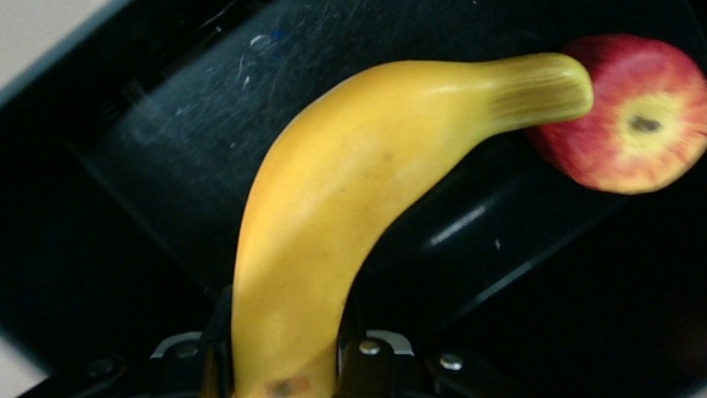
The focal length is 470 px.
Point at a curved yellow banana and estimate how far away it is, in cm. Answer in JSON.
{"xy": [379, 140], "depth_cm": 12.0}
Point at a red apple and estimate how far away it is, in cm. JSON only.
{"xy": [640, 138], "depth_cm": 19.1}
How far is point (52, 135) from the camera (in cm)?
21.4
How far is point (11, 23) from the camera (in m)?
0.220
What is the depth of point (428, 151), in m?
0.123
